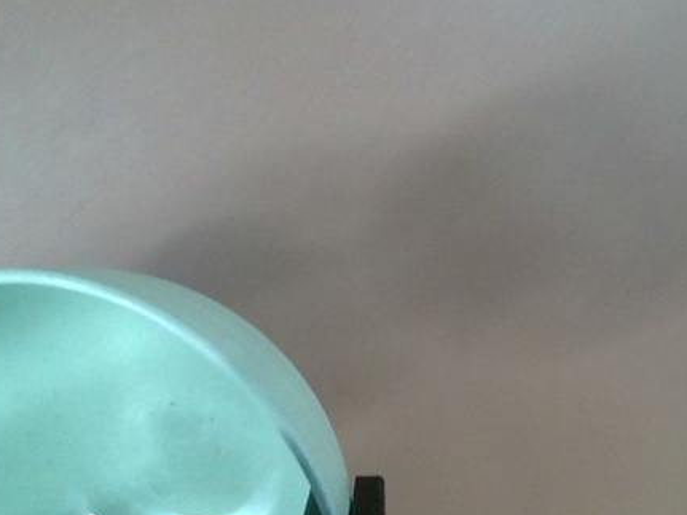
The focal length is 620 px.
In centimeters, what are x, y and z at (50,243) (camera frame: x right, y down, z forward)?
(-16.3, -0.8, 35.6)

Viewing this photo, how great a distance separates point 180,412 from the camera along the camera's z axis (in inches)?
7.92

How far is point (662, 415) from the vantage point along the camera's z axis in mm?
341

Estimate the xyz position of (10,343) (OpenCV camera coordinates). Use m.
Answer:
(-0.092, 0.024, 0.176)

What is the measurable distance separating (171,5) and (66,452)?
212 millimetres

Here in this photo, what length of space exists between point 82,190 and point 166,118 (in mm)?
64

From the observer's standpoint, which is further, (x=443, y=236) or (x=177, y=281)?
(x=177, y=281)

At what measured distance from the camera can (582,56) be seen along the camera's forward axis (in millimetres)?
287

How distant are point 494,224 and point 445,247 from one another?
0.094ft

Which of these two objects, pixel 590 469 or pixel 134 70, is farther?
pixel 590 469

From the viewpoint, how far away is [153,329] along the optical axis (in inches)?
7.35

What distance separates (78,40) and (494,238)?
0.232 m

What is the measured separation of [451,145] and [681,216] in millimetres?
124

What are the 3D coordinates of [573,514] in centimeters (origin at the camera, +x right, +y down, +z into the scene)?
(14.4, 16.1, 37.1)

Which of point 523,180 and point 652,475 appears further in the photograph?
point 652,475

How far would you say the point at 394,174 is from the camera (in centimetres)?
31.8

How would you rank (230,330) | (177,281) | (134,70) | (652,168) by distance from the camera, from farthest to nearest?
(177,281)
(134,70)
(652,168)
(230,330)

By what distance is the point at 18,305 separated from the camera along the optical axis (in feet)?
0.556

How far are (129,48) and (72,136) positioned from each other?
57mm

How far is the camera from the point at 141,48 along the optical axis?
31.5cm

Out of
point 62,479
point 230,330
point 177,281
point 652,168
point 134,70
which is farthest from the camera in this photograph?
point 177,281

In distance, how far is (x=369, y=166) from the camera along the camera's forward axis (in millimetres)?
318

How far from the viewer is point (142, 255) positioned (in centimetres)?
35.2
